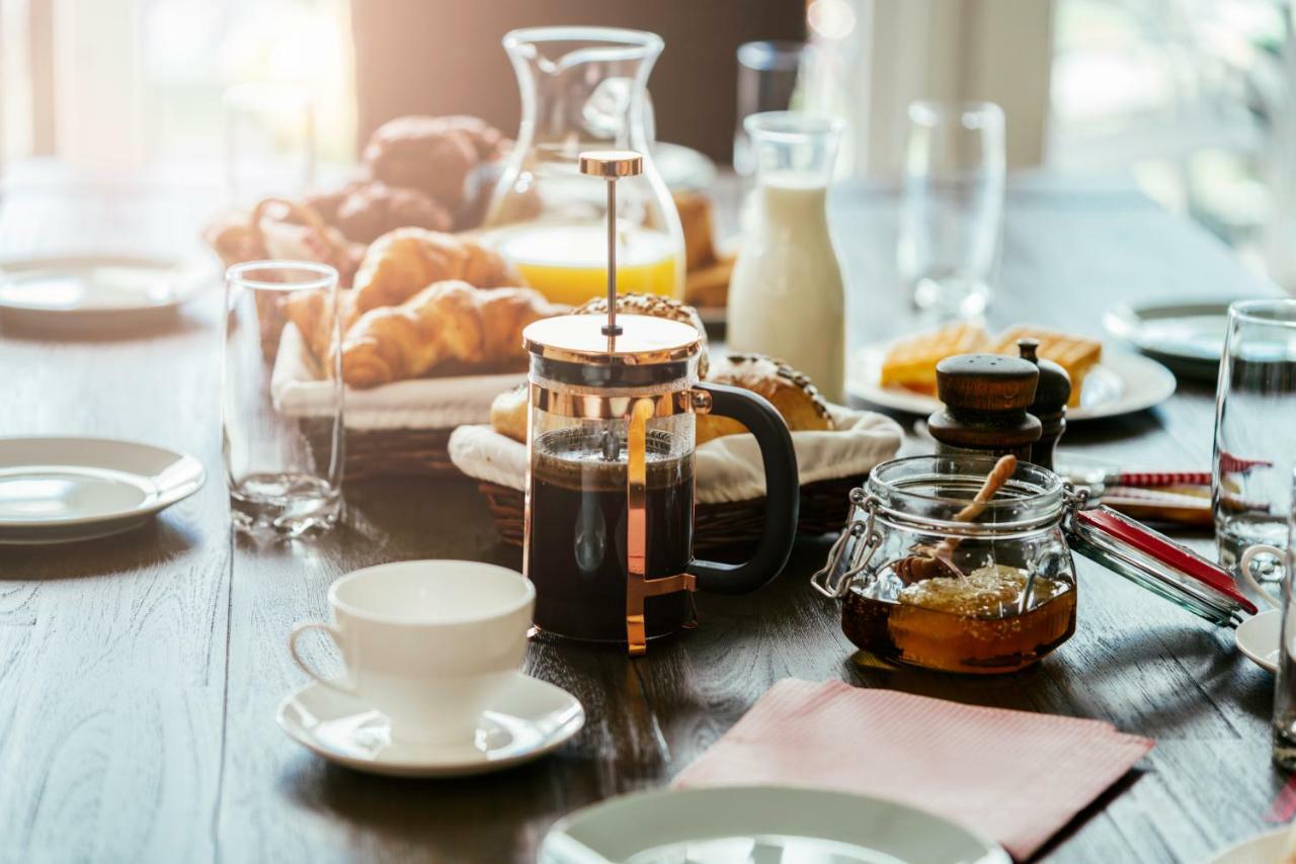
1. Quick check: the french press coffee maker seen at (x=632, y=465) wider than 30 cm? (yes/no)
No.
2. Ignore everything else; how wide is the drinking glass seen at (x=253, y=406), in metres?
0.069 m.
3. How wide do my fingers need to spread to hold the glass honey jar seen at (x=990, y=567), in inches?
4.1 in.
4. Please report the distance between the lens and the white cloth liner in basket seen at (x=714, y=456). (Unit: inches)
55.9 in.
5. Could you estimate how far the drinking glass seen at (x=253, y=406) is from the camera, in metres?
1.477 m.
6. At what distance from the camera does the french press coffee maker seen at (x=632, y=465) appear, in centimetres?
129.2 cm.
